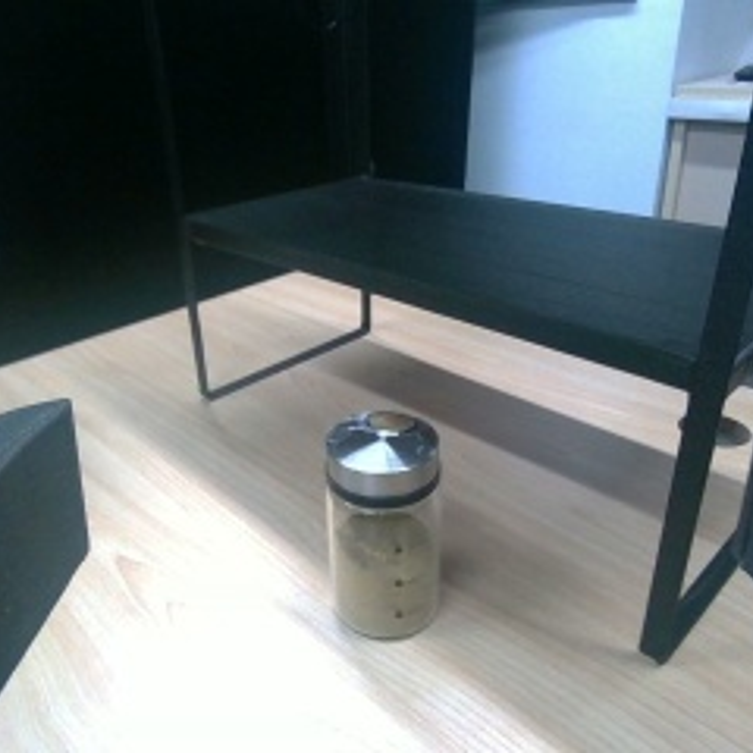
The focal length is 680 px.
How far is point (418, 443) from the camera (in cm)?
40.7
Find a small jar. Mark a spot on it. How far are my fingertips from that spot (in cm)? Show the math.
Where the fingertips would meet: at (400, 429), depth ≈ 11.2 cm
Small jar: at (384, 522), depth ≈ 40.7 cm
Forward = object depth - fingertip depth = 40.7 - 11.2 = 29.5 cm
Right of the fingertips ≈ 1.4 cm
Down from the fingertips ≈ 7.7 cm
Distance = √(forward² + right² + down²) = √(29.5² + 1.4² + 7.7²) = 30.5 cm
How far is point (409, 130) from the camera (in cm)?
171.3
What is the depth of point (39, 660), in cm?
43.7
